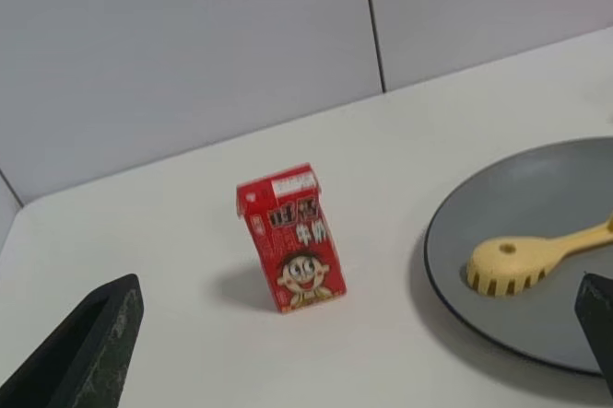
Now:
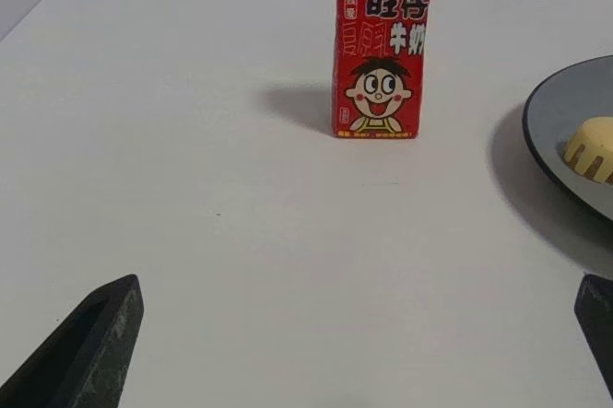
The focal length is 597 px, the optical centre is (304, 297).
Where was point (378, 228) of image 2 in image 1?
[334, 396]
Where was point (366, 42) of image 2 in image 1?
[280, 245]
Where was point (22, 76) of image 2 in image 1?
[12, 327]
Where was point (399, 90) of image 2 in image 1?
[319, 268]
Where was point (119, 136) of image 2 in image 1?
hidden
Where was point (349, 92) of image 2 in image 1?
[280, 281]
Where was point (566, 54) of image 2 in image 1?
[453, 164]
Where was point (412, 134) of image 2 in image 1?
[342, 292]
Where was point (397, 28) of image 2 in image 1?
[300, 227]
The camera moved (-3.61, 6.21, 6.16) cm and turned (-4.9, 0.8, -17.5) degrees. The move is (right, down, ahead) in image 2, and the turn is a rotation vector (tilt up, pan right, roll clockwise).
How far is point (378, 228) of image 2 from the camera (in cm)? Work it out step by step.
Same point in image 1: (334, 396)
Lens distortion: small
With the camera's turn undone = (334, 396) rotated by (4.9, -0.8, 17.5) degrees = (302, 348)
Disparity in y = 348 - 228 = 120 px
Pixels from centre = 348 - 297 = 51 px
Depth = (focal length * move down - pixels from centre * move ahead) / disparity = (597 * 6.21 - 51 * 6.16) / 120 = (3707.37 - 314.16) / 120 = 3393.21 / 120 = 28.3 cm
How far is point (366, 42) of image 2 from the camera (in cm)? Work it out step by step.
Same point in image 1: (280, 245)
Lens distortion: small
With the camera's turn undone = (280, 245) rotated by (4.9, -0.8, 17.5) degrees = (296, 188)
Disparity in y = 188 - 42 = 146 px
Pixels from centre = 188 - 297 = -109 px
Depth = (focal length * move down - pixels from centre * move ahead) / disparity = (597 * 6.21 - (-109) * 6.16) / 146 = (3707.37 - (-671.44)) / 146 = 4378.81 / 146 = 30.0 cm
